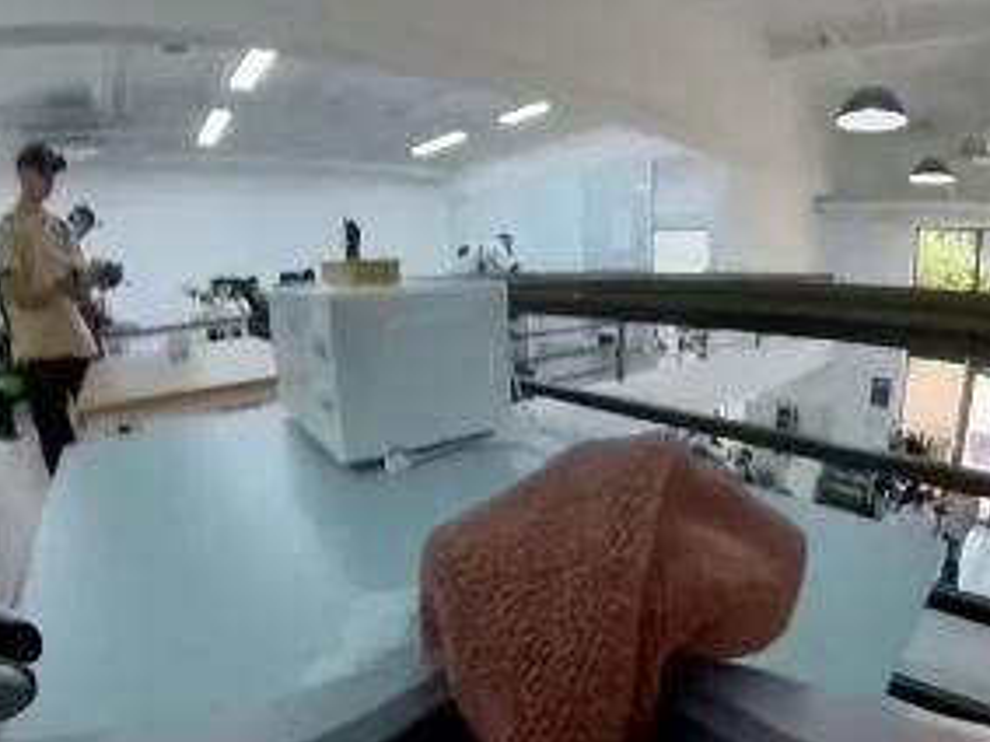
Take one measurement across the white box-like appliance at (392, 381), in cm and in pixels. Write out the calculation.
True size ≈ 23.6 cm
Edge pixels: (389, 288), (395, 448)
Size in pixels = sqrt((395 - 389)^2 + (448 - 288)^2) = 160 px
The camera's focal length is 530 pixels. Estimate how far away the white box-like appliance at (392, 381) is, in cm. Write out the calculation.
Depth = focal length * true size / size in pixels = 530 * 23.6 / 160 = 78.2 cm
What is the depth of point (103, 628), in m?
0.376
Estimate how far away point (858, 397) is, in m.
6.389
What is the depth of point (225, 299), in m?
4.406
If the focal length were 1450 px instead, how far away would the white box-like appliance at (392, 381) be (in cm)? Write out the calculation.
Depth = focal length * true size / size in pixels = 1450 * 23.6 / 160 = 213.9 cm
